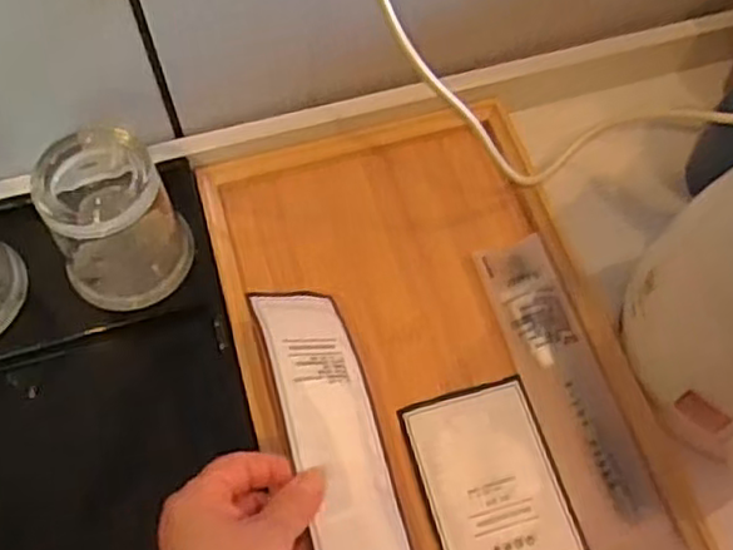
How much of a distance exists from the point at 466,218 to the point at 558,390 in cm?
13.2

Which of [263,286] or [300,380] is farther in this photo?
[263,286]

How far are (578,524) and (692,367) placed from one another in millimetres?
114

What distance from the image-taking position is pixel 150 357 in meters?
0.50

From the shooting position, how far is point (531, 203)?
54.1cm

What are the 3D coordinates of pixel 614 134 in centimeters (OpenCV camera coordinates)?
(17.7, -10.0, 58.3)

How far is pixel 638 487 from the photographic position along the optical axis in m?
0.46

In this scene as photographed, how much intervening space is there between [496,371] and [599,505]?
3.72 inches

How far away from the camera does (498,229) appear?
0.54 meters

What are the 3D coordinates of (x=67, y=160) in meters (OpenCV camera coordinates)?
(-0.165, -0.063, 0.451)

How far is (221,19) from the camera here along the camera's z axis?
0.48 meters

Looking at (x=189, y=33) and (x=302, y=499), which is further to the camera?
(x=189, y=33)

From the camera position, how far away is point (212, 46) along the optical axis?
19.65 inches

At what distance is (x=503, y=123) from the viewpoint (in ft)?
1.86

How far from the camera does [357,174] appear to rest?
1.853 feet

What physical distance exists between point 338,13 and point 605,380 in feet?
0.90

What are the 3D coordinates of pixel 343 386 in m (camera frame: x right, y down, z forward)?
(-0.012, 0.062, 0.456)

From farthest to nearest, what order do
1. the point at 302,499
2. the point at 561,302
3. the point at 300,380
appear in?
the point at 561,302 → the point at 300,380 → the point at 302,499

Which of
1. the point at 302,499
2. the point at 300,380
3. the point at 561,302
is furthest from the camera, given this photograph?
the point at 561,302

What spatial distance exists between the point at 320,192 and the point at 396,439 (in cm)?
17.9

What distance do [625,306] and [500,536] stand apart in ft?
0.51

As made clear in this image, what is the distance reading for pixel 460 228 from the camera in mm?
548

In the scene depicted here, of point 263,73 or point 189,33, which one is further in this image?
point 263,73
